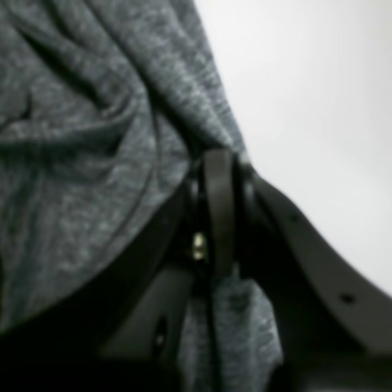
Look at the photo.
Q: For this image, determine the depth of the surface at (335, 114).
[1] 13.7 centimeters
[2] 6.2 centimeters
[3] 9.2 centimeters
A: 1
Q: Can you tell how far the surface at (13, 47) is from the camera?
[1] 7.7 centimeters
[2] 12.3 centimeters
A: 2
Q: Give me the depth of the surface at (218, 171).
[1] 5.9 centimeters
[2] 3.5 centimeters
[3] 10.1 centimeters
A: 3
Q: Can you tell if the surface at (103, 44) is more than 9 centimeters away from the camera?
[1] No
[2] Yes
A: 2
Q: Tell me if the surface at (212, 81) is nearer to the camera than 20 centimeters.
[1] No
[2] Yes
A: 2
